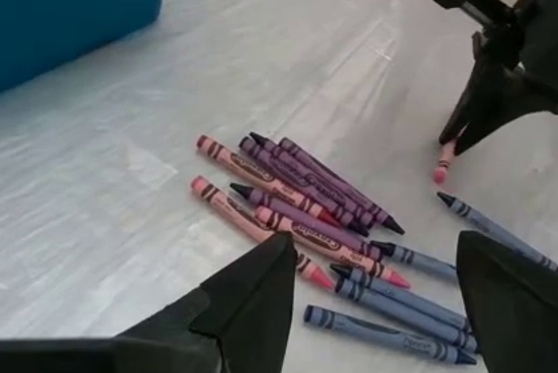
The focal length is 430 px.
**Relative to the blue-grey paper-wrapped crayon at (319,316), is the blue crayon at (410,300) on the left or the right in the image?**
right

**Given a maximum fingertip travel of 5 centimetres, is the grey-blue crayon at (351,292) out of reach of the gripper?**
yes

